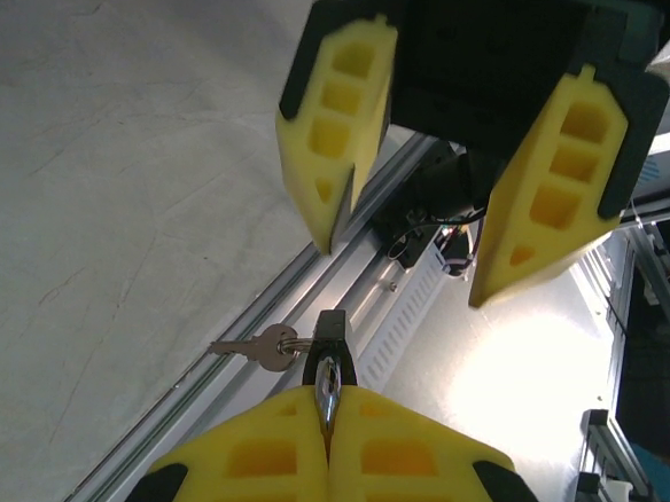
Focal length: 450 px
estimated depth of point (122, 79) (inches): 12
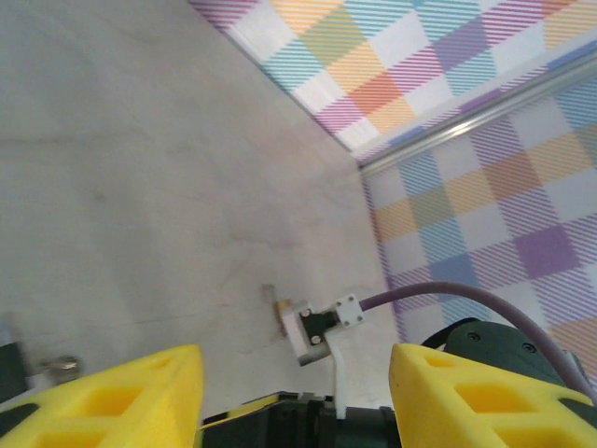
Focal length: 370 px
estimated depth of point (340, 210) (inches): 28
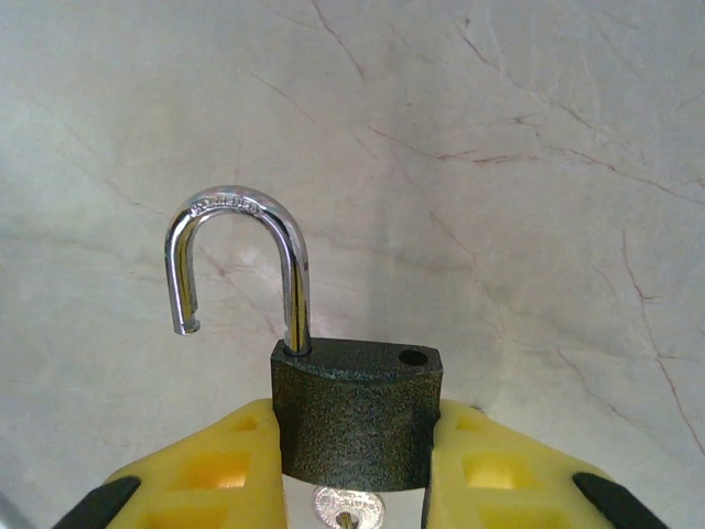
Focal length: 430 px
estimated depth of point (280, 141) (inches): 5
